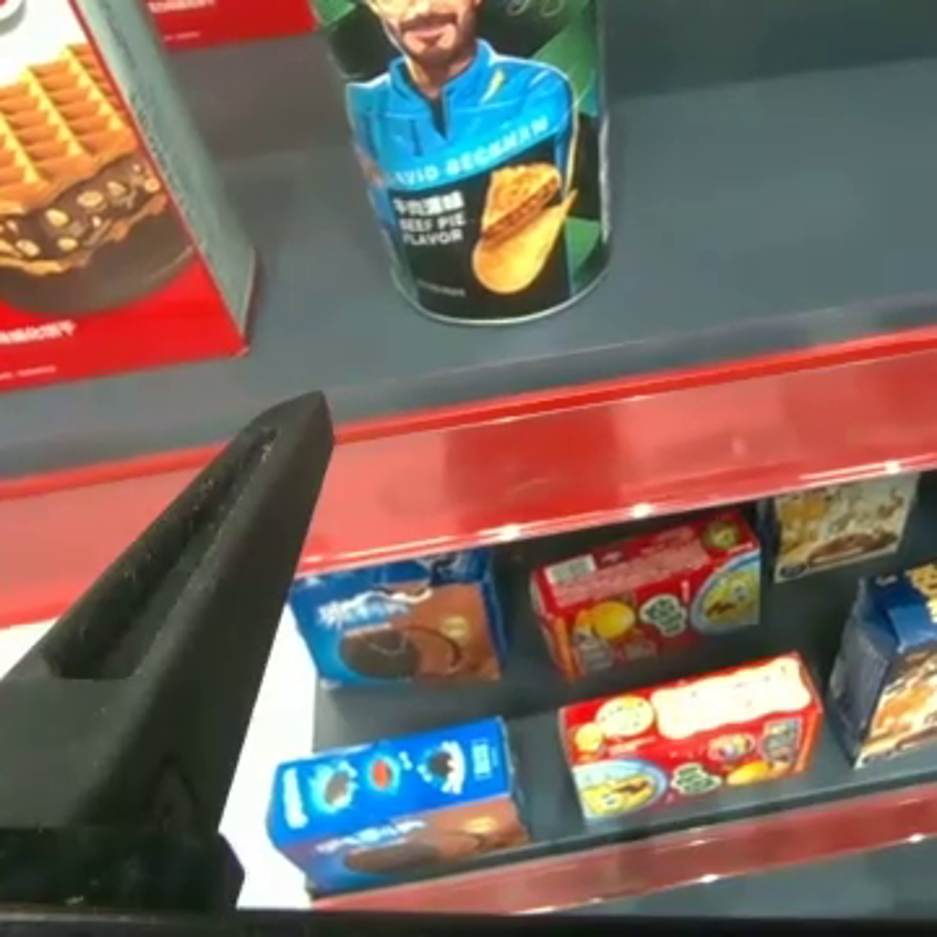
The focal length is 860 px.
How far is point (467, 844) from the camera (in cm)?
48.6
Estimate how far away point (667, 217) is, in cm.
25.6
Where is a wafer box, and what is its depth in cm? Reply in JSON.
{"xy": [6, 238], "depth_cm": 19.3}
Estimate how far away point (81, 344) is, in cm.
21.7
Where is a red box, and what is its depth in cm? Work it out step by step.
Location: (693, 737)
Endpoints: (571, 766), (822, 707)
Size in pixels = √((822 - 571)² + (766 - 707)²) = 258 px
True size ≈ 14.3 cm
Distance from the camera = focal length × true size / size in pixels = 860 × 14.3 / 258 = 47.7 cm
